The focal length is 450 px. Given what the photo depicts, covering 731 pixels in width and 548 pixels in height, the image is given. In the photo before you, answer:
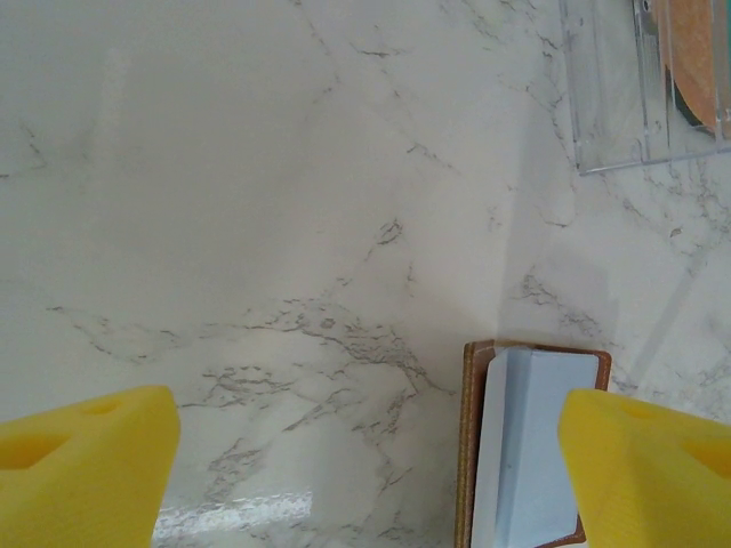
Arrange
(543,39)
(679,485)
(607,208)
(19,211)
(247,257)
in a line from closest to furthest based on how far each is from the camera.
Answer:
(679,485) < (19,211) < (247,257) < (543,39) < (607,208)

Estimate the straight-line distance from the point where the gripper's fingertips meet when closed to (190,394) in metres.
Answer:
0.077

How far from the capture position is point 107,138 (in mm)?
131

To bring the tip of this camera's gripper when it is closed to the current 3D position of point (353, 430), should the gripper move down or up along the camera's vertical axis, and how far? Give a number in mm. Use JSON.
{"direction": "down", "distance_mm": 33}

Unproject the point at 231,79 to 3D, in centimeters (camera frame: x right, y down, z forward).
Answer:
(-4.4, -6.5, 14.9)

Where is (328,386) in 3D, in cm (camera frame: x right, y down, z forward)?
(-1.4, 4.3, 17.0)

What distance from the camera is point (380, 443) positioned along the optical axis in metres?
0.182

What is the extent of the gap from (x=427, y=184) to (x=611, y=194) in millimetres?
134

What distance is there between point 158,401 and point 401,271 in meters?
0.115

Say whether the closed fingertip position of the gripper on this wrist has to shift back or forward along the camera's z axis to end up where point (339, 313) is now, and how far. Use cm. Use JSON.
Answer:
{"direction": "forward", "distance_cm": 7.6}

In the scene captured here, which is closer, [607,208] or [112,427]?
[112,427]

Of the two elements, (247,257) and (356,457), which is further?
(356,457)

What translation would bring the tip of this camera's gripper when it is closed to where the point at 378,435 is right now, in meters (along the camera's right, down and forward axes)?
(0.005, 0.037, 0.086)

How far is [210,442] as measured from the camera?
14.9cm

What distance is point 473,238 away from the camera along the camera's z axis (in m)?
0.204

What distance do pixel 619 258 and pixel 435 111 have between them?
15.2 cm

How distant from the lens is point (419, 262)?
0.189 m

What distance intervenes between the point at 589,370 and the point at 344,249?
151 millimetres

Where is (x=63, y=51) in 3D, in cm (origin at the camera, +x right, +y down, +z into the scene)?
(-8.5, -6.2, 12.5)

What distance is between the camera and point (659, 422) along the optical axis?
2.92 inches

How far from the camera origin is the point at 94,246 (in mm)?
130

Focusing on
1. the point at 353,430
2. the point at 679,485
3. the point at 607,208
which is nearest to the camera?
the point at 679,485

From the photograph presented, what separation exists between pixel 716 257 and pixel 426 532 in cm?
29.2

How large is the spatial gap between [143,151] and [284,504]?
0.130 metres

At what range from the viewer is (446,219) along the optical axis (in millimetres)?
196

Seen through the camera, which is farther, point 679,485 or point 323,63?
point 323,63

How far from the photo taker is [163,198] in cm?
14.0
